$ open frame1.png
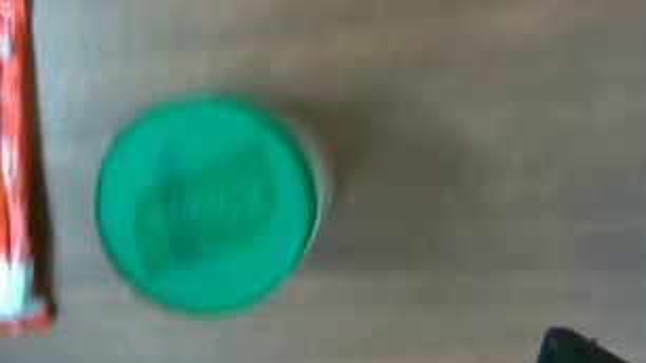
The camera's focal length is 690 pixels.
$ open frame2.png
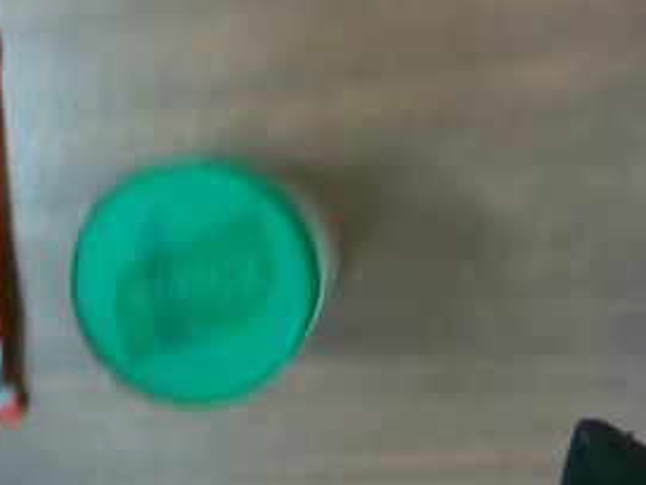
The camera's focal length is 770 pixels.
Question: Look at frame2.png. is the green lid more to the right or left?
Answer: Left

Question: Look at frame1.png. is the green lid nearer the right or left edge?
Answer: Left

